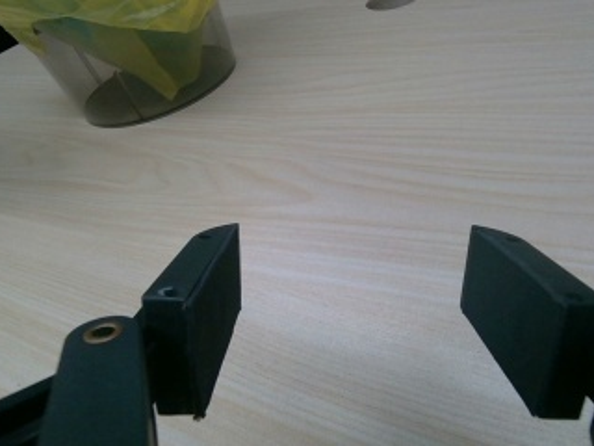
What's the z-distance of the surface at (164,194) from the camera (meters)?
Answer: 0.244 meters
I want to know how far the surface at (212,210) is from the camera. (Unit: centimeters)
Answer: 22.1 centimeters
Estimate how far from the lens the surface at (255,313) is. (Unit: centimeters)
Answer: 16.6 centimeters
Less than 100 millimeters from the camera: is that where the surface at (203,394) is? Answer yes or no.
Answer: yes
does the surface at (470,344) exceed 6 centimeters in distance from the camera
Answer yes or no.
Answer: yes
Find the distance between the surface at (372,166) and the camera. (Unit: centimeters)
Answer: 21.3 centimeters
